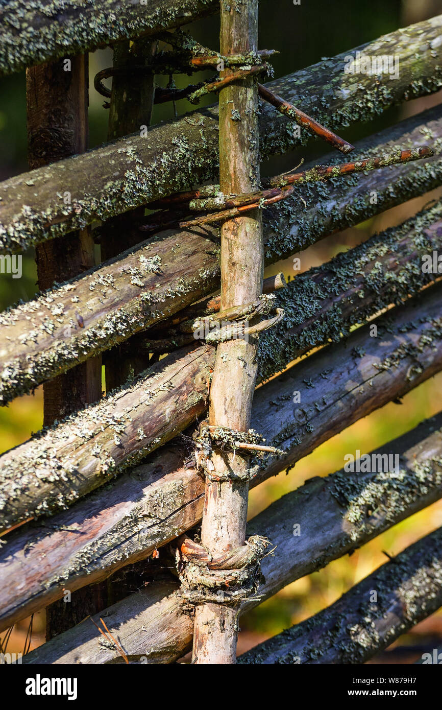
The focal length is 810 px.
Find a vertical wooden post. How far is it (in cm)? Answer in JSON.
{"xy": [65, 255], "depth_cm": 120.8}
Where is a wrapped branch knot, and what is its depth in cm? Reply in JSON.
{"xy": [221, 571], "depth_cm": 108.2}
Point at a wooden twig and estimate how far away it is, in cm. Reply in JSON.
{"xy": [272, 190], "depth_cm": 108.1}
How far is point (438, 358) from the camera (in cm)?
149.9
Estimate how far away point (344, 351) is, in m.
1.413
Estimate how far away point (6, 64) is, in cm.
96.4
